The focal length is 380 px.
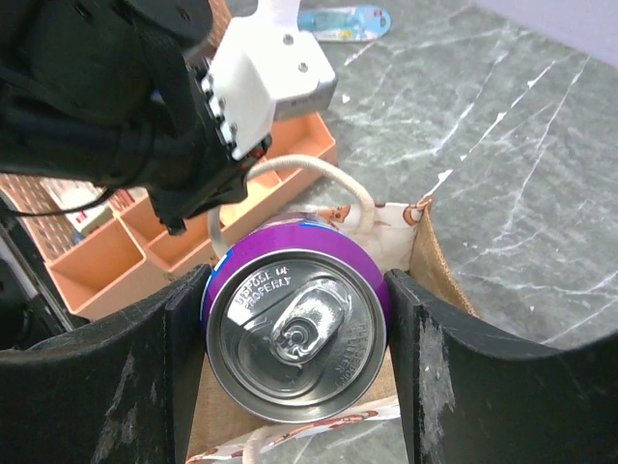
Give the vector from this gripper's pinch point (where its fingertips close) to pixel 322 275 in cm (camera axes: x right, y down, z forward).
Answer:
(0.5, -0.3, -3.4)

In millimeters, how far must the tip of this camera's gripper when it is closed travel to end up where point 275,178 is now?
308

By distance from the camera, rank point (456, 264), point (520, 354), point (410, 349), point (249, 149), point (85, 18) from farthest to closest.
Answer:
point (456, 264), point (249, 149), point (85, 18), point (410, 349), point (520, 354)

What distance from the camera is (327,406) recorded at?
0.379 ft

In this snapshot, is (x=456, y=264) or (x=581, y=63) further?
(x=581, y=63)

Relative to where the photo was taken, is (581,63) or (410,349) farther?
(581,63)

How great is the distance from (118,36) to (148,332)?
10.6 centimetres

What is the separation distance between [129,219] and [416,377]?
14.54 inches

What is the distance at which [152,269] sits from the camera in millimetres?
381

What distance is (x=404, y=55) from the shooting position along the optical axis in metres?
0.553

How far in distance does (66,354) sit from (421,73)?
0.564 metres

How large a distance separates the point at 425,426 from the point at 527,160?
456 millimetres

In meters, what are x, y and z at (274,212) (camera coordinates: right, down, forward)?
(-0.051, -0.021, 0.468)

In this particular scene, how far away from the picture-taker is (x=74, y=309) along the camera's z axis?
354 millimetres

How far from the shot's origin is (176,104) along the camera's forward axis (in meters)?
0.187

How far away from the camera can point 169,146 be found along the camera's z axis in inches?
8.26

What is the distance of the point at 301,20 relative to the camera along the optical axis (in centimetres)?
59.9

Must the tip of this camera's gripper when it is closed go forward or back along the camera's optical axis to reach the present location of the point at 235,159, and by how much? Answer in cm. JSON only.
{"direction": "forward", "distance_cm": 8.0}

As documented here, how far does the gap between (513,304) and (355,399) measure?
34.1 cm

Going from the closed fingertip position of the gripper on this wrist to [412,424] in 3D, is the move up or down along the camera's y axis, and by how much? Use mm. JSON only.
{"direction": "down", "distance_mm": 37}

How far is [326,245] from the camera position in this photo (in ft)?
0.388

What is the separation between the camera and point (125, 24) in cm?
12.9

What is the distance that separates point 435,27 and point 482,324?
59.9cm

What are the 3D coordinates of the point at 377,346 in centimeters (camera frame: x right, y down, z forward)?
(1.9, 3.6, 11.7)

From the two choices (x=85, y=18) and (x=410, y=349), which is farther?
(x=85, y=18)

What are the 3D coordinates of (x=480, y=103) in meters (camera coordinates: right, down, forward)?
(0.219, -0.167, 0.504)

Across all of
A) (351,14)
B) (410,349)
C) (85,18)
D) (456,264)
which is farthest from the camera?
(351,14)
